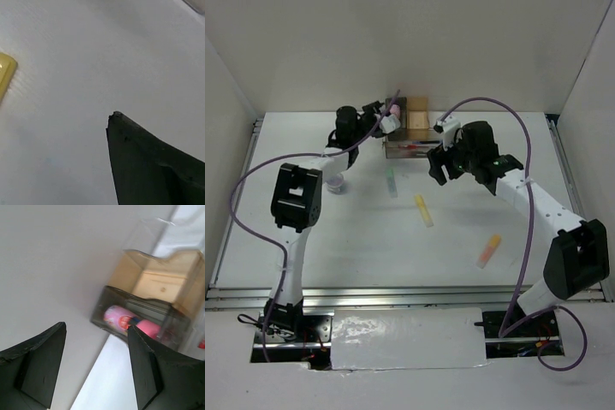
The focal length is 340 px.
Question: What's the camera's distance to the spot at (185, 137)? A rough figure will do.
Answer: 0.36 meters

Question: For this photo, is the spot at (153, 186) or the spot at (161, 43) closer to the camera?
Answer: the spot at (153, 186)

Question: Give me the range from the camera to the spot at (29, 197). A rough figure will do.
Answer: 0.33 meters

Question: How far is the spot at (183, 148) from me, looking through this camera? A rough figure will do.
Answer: 0.36 meters

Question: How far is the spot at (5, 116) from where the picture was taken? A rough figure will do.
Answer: 0.32 meters

